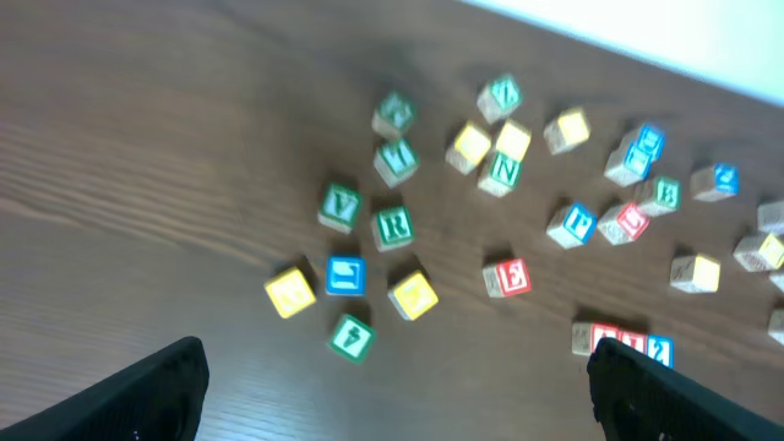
Along where the gripper points, the separation between its tips and the yellow cube at (412, 294) is 21 cm.
Straight-line range from the fingertips to the blue-edged block at (344, 265): 24 cm.
